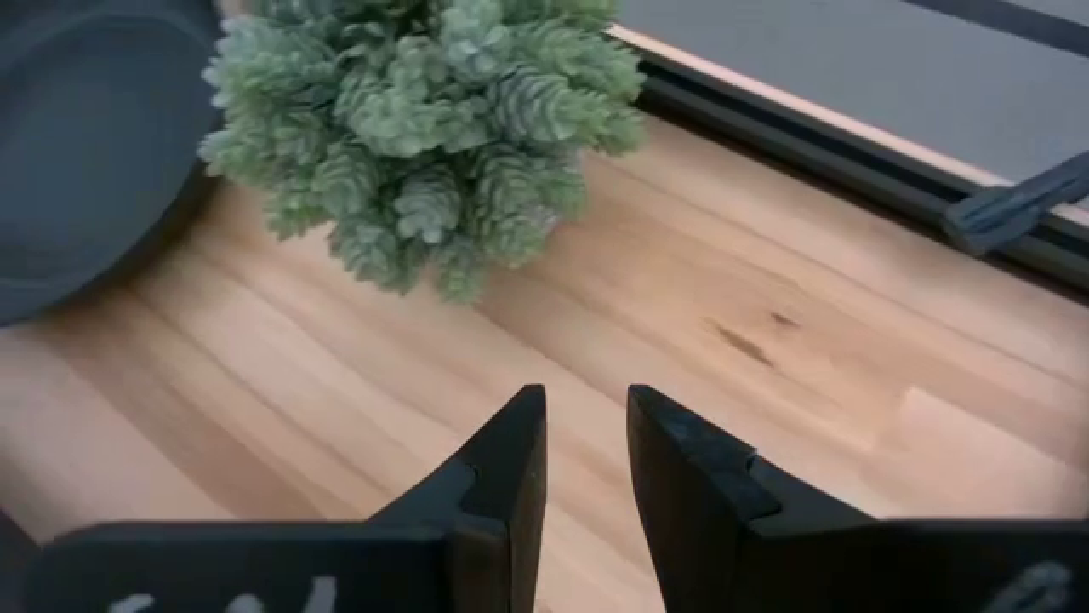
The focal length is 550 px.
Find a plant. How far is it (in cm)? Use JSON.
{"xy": [426, 118], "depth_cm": 15.2}
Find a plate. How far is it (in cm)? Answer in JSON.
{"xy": [85, 154], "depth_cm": 33.5}
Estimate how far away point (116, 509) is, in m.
0.273
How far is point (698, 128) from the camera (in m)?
0.275
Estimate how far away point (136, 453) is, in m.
0.280
